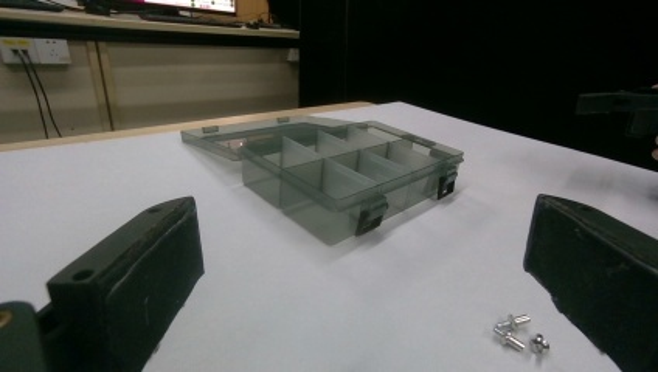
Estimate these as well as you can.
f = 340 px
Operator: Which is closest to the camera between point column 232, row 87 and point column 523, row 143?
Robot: Point column 523, row 143.
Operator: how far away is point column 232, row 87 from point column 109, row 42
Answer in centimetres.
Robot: 52.8 cm.
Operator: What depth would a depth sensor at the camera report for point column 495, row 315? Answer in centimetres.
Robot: 20.9 cm.
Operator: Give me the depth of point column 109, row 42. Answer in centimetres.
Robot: 119.4 cm.
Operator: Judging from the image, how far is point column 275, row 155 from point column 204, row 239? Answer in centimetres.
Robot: 12.8 cm.
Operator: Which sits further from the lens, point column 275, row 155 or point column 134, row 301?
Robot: Point column 275, row 155.
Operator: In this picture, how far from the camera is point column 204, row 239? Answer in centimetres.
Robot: 24.5 cm.
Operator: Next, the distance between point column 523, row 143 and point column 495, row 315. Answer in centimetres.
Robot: 44.1 cm.
